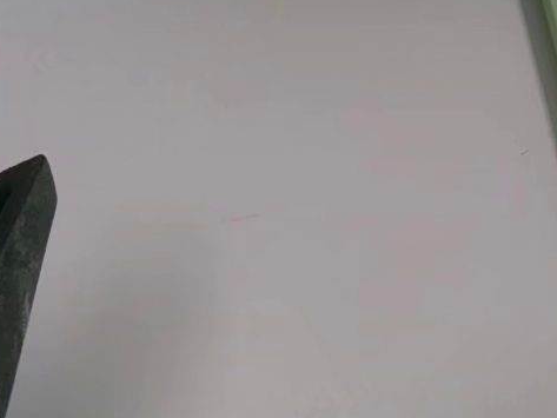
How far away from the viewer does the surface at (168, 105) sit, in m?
0.340 metres
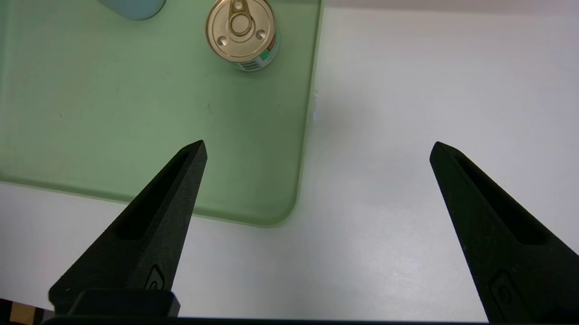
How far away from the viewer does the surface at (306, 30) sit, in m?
0.295 metres
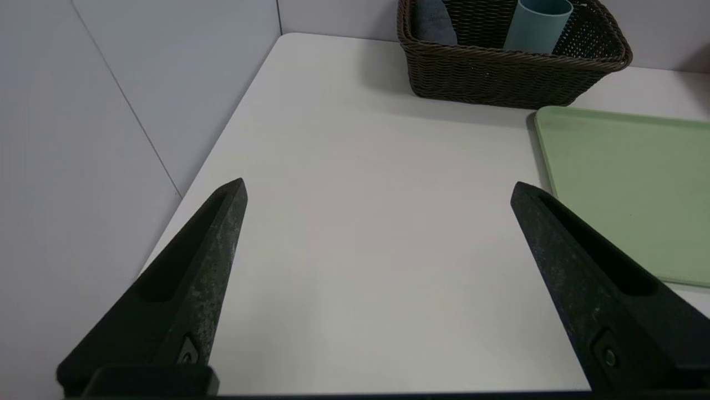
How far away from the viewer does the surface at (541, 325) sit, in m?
0.321 metres
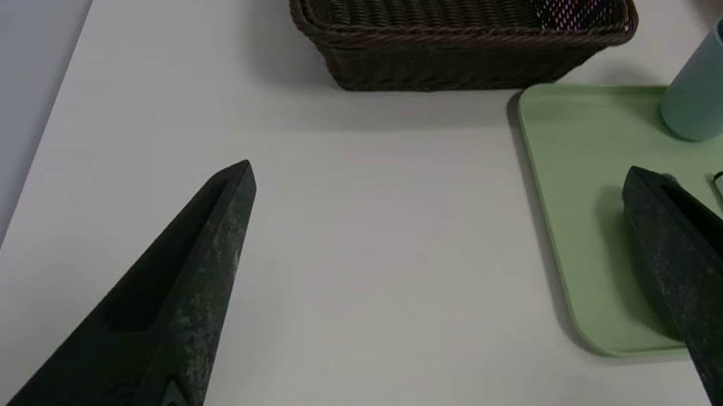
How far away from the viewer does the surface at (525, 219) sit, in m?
0.413 metres
